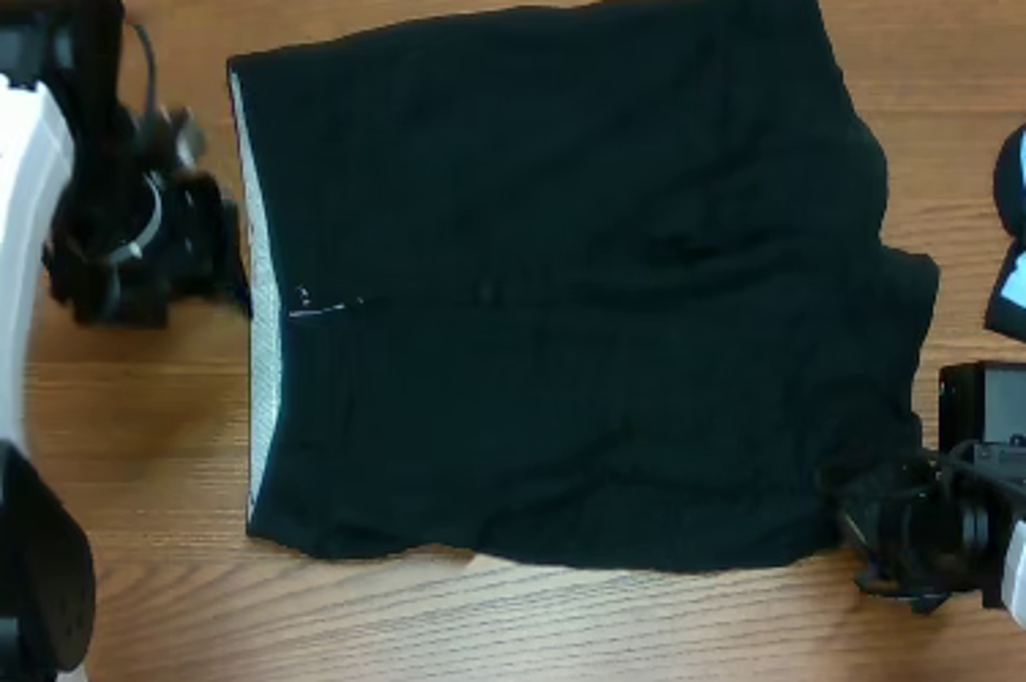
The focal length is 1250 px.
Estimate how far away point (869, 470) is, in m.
0.82
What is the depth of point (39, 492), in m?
0.49
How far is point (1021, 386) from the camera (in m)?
0.70
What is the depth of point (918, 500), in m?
0.77
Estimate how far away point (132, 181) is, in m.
0.68
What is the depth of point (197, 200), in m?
0.72
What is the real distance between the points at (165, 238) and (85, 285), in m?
0.06
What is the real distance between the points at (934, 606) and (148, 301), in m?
0.54
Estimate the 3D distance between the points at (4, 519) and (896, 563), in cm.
56.9
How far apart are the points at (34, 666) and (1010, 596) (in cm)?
46.3
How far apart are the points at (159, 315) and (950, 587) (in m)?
0.55
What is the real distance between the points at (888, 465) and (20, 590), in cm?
56.1
